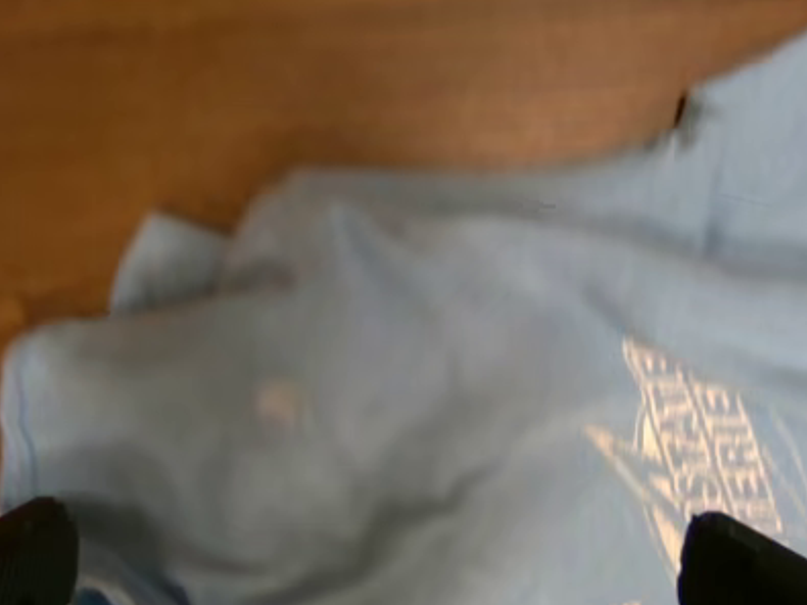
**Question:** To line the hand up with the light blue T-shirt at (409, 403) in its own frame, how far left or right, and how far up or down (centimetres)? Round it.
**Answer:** 1 to the right, then 6 down

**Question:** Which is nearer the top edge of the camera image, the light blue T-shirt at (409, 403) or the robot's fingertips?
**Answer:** the light blue T-shirt at (409, 403)

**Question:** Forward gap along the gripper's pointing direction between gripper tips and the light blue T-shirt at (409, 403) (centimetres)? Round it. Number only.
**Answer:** 12

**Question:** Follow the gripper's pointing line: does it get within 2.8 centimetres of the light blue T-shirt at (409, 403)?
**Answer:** no

